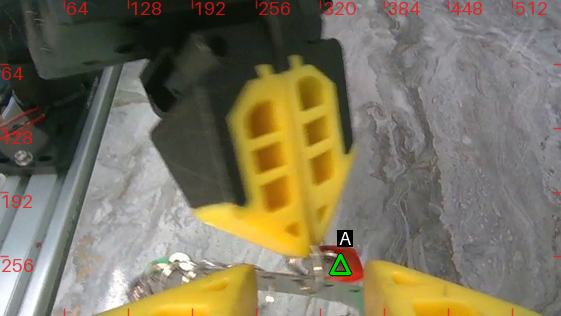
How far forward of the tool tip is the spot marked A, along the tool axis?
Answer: 34 mm
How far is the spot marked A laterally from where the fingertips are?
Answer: 11 mm right
